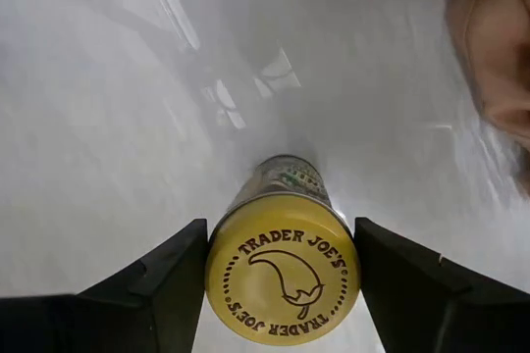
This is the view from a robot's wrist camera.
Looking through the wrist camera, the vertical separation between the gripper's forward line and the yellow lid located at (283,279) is 0.007 m down.
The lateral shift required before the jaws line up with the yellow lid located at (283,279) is 0.002 m left.
